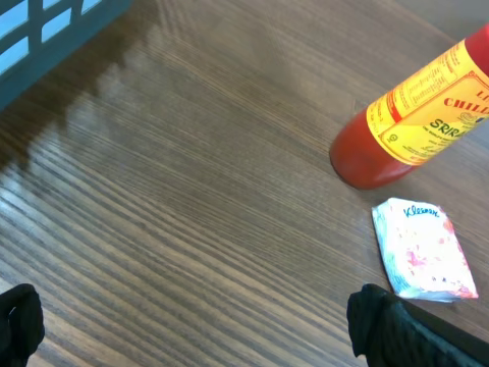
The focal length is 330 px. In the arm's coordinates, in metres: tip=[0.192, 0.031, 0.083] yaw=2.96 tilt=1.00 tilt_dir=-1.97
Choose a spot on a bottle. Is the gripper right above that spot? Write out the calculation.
Bottle: pixel (454, 93)
Where the gripper would land: (139, 331)
Error right in the image ≈ 0.160 m
Error up in the image ≈ 0.129 m
Image right, in the arm's axes = (cos(yaw), sin(yaw)) = (cos(2.96), sin(2.96)) = (-0.984, 0.181)
Image up, in the arm's axes = (-sin(yaw), cos(yaw)) = (-0.181, -0.984)
Move = error right * image right + error up * image up = 0.160 * (-0.984, 0.181) + 0.129 * (-0.181, -0.984) = (-0.181, -0.098) m
Goal = tip + move = (0.192, 0.031) + (-0.181, -0.098) = (0.011, -0.067) m
Length of the move = sqrt((-0.181)^2 + (-0.098)^2) = 0.206 m
Lined up (within 0.02 m)? 0.206 >= 0.02, so no
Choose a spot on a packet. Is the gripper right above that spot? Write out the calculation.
Packet: pixel (425, 261)
Where the gripper would land: (139, 331)
Error right in the image ≈ 0.197 m
Error up in the image ≈ 0.051 m
Image right, in the arm's axes = (cos(yaw), sin(yaw)) = (cos(2.96), sin(2.96)) = (-0.984, 0.181)
Image up, in the arm's axes = (-sin(yaw), cos(yaw)) = (-0.181, -0.984)
Move = error right * image right + error up * image up = 0.197 * (-0.984, 0.181) + 0.051 * (-0.181, -0.984) = (-0.203, -0.015) m
Goal = tip + move = (0.192, 0.031) + (-0.203, -0.015) = (-0.011, 0.016) m
Length of the move = sqrt((-0.203)^2 + (-0.015)^2) = 0.204 m
Lined up (within 0.02 m)? 0.204 >= 0.02, so no
